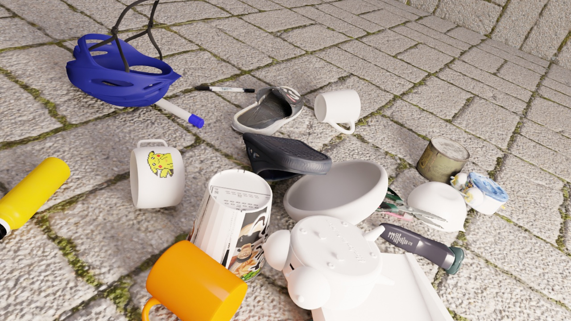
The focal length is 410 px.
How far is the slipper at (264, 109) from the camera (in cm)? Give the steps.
Edges: (238, 131), (296, 90)
Real span across the line of sight ≈ 16.5 cm
Span in pixels = √((296 − 238)² + (131 − 90)²) = 71 px
Distance = focal length × real span ÷ span in pixels = 410 × 16.5 ÷ 71 = 95.3 cm
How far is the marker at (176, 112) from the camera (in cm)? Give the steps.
Edges: (158, 100), (203, 125)
Real span across the line of sight ≈ 10.9 cm
Span in pixels = √((203 − 158)² + (125 − 100)²) = 51 px
Distance = focal length × real span ÷ span in pixels = 410 × 10.9 ÷ 51 = 87.6 cm
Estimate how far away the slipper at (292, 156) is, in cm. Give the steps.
Edges: (246, 153), (331, 165)
Real span across the line of sight ≈ 15.6 cm
Span in pixels = √((331 − 246)² + (165 − 153)²) = 86 px
Distance = focal length × real span ÷ span in pixels = 410 × 15.6 ÷ 86 = 74.4 cm
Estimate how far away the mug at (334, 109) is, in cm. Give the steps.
Edges: (314, 111), (360, 111)
Real span across the line of sight ≈ 11.2 cm
Span in pixels = 360 − 314 = 46 px
Distance = focal length × real span ÷ span in pixels = 410 × 11.2 ÷ 46 = 99.8 cm
